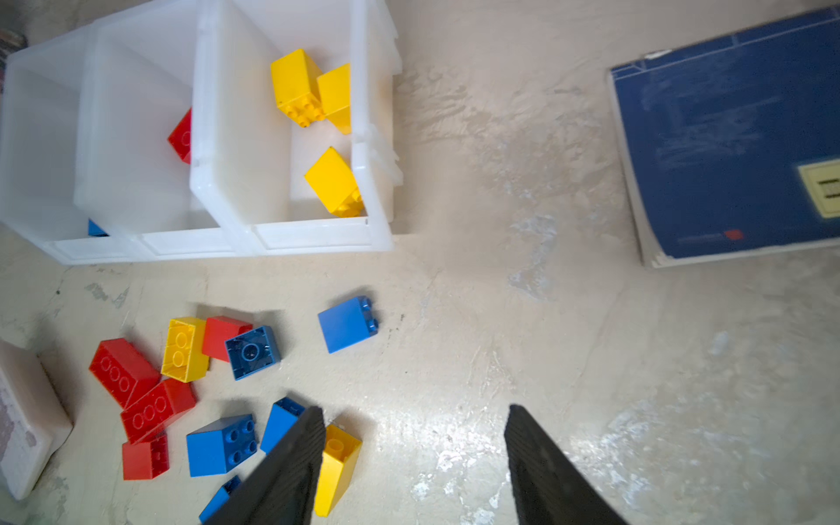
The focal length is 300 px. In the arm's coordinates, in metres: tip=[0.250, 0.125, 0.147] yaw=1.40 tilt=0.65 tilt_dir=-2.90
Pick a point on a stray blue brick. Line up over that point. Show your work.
Stray blue brick: at (348, 323)
Going straight down, the gripper lands at: (463, 351)
Offset right in the picture: about -0.088 m
Offset up in the picture: about 0.019 m
Picture right, in the arm's axes = (cos(yaw), sin(yaw)) = (cos(1.40), sin(1.40)) = (0.170, 0.985)
Picture up, in the arm's axes = (-sin(yaw), cos(yaw)) = (-0.985, 0.170)
Move = offset right * picture right + offset up * picture up = -0.088 * (0.170, 0.985) + 0.019 * (-0.985, 0.170) = (-0.034, -0.083) m
Goal = tip + move = (0.250, 0.125) + (-0.034, -0.083) = (0.216, 0.042) m
Distance to move = sqrt((-0.034)^2 + (-0.083)^2) = 0.090 m
Lined up before the move (within 0.02 m)? 0.090 >= 0.02, so no
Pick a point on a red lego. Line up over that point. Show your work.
Red lego: at (120, 369)
Going straight down, the gripper lands at: (463, 351)
Offset right in the picture: about -0.330 m
Offset up in the picture: about -0.027 m
Picture right, in the arm's axes = (cos(yaw), sin(yaw)) = (cos(1.40), sin(1.40)) = (0.170, 0.985)
Picture up, in the arm's axes = (-sin(yaw), cos(yaw)) = (-0.985, 0.170)
Move = offset right * picture right + offset up * picture up = -0.330 * (0.170, 0.985) + (-0.027) * (-0.985, 0.170) = (-0.030, -0.330) m
Goal = tip + move = (0.250, 0.125) + (-0.030, -0.330) = (0.220, -0.205) m
Distance to move = sqrt((-0.030)^2 + (-0.330)^2) = 0.331 m
Lined up before the move (within 0.02 m)? 0.331 >= 0.02, so no
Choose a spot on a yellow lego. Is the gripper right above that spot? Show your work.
Yellow lego: at (185, 362)
Going straight down, the gripper lands at: (463, 351)
Offset right in the picture: about -0.249 m
Offset up in the picture: about -0.017 m
Picture right, in the arm's axes = (cos(yaw), sin(yaw)) = (cos(1.40), sin(1.40)) = (0.170, 0.985)
Picture up, in the arm's axes = (-sin(yaw), cos(yaw)) = (-0.985, 0.170)
Move = offset right * picture right + offset up * picture up = -0.249 * (0.170, 0.985) + (-0.017) * (-0.985, 0.170) = (-0.026, -0.248) m
Goal = tip + move = (0.250, 0.125) + (-0.026, -0.248) = (0.224, -0.123) m
Distance to move = sqrt((-0.026)^2 + (-0.248)^2) = 0.249 m
Lined up (within 0.02 m)? 0.249 >= 0.02, so no
